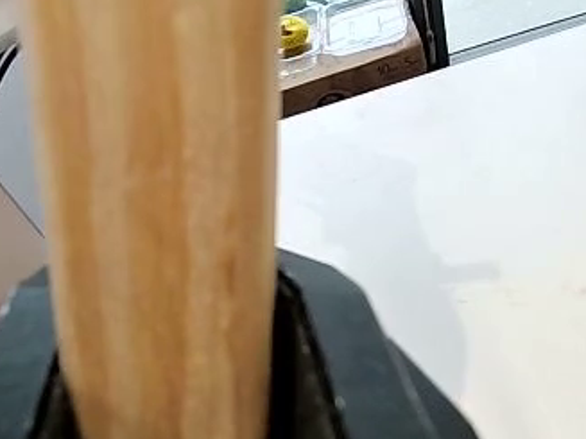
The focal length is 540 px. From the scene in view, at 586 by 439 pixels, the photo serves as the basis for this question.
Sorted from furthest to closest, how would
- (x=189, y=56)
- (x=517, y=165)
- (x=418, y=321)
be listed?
(x=517, y=165) > (x=418, y=321) > (x=189, y=56)

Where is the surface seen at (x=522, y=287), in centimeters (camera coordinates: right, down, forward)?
(14.7, 4.5, 39.6)

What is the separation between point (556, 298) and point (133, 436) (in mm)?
371

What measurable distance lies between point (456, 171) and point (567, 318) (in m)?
0.161

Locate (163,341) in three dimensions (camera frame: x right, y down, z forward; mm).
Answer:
(-14, 14, 59)

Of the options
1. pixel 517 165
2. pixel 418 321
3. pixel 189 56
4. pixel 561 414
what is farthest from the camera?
pixel 517 165

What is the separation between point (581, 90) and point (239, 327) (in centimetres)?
53.8

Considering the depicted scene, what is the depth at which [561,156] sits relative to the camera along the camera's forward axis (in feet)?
1.550

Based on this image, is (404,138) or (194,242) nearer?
(194,242)

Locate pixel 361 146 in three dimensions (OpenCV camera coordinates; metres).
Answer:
(0.064, -0.072, 0.559)

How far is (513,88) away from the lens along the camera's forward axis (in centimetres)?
55.4

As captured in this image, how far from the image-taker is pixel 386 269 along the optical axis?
43.6 centimetres

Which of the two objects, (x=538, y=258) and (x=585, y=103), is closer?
(x=538, y=258)

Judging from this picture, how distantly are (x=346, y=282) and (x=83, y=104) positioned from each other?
4.2cm

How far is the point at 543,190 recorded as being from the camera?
0.452 metres

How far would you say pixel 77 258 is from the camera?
2.23 inches

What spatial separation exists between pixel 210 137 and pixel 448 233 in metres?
0.409

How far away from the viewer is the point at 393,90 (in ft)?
2.009

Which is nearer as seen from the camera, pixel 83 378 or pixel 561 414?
pixel 83 378

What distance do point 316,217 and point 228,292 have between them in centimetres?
44.1

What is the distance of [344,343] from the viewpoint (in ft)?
0.222

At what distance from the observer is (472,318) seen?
1.272ft

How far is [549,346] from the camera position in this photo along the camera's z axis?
0.361m
